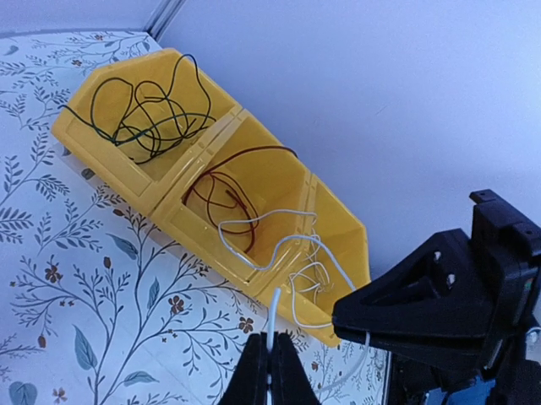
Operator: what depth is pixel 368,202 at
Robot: 51 centimeters
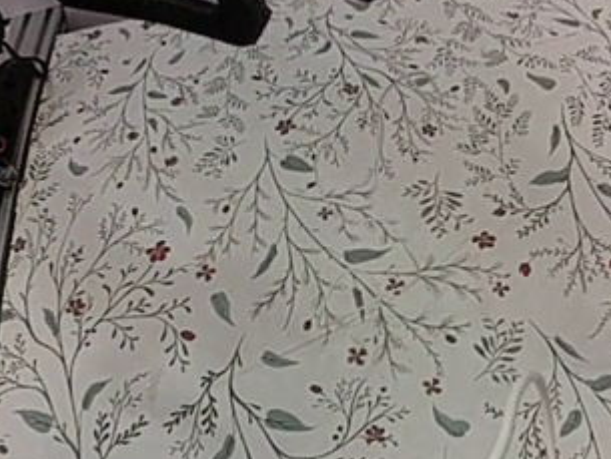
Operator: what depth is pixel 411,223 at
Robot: 52 centimeters
